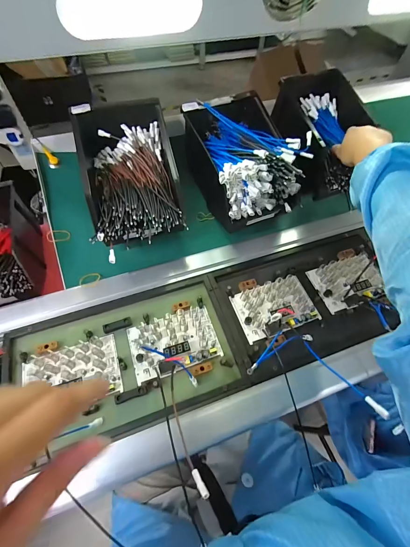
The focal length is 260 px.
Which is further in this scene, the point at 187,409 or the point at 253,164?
the point at 253,164

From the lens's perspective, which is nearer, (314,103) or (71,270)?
(71,270)

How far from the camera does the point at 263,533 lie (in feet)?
0.838

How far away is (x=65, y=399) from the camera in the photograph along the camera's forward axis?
0.448 ft

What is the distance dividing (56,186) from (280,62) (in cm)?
104.3

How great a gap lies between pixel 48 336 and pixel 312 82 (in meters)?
0.763

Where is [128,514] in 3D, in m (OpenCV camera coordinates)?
(-0.134, 0.423, 0.458)

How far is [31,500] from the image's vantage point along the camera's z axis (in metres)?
0.121

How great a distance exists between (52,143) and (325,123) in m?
0.595

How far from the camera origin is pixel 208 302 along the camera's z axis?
0.458 meters

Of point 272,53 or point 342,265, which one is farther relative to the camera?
point 272,53

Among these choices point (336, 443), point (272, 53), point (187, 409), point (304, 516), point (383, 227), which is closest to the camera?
point (304, 516)

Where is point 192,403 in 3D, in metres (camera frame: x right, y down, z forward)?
(-0.018, 0.184, 0.367)

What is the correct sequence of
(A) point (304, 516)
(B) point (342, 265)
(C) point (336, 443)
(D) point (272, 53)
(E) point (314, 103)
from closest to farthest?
(A) point (304, 516)
(B) point (342, 265)
(E) point (314, 103)
(C) point (336, 443)
(D) point (272, 53)

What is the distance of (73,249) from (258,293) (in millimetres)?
351

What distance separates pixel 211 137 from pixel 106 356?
1.483 ft

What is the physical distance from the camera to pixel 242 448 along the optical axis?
0.483 meters

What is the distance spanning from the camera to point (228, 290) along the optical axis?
0.469 metres

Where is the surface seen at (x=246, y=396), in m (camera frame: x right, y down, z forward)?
(0.061, 0.181, 0.382)

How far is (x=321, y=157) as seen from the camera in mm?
509

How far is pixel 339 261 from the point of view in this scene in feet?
1.641

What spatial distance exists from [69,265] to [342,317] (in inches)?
19.44

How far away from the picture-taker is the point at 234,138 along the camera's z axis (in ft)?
1.609
